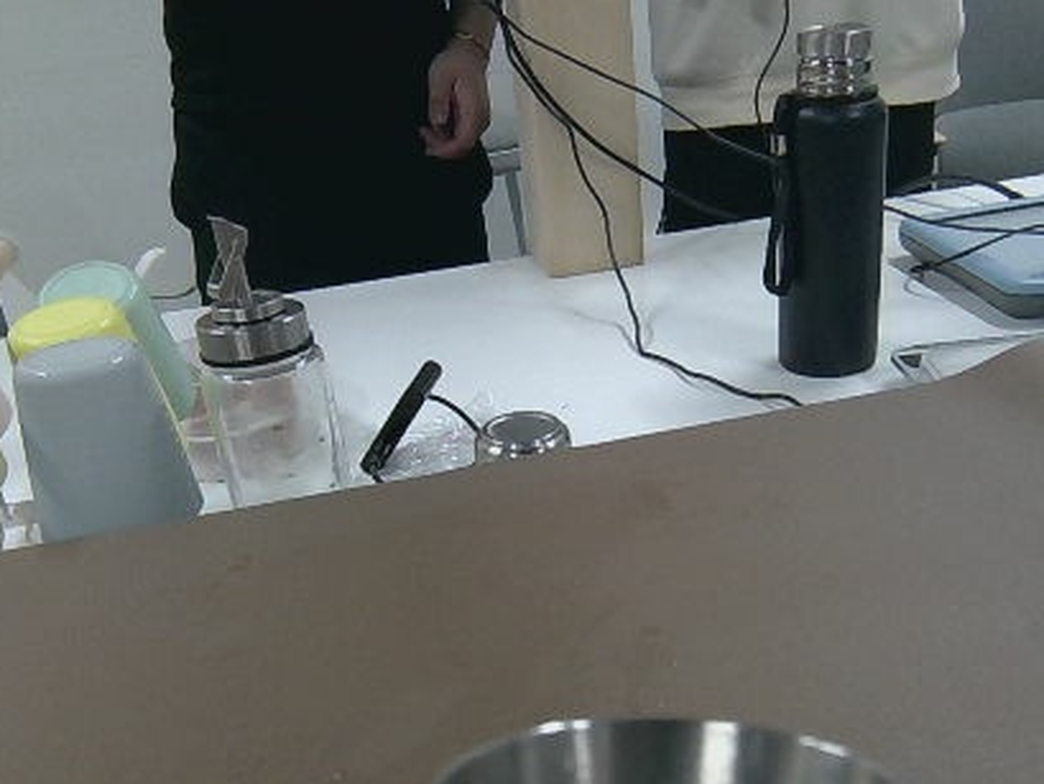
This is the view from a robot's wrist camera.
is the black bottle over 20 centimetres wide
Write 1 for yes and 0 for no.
0
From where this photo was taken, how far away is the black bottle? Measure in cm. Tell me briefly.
Depth: 76.6 centimetres.
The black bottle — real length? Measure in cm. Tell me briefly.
It comes to about 22.7 centimetres.
